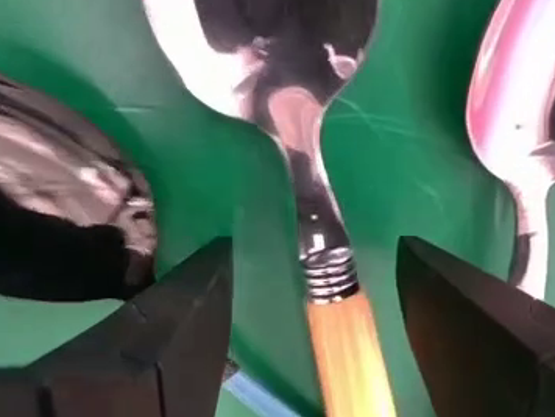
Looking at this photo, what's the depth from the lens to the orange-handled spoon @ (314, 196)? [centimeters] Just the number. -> 9.9
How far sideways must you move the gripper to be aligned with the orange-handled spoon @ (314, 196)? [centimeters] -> left 0.4
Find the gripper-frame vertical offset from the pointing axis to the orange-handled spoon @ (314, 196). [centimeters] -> up 1.7
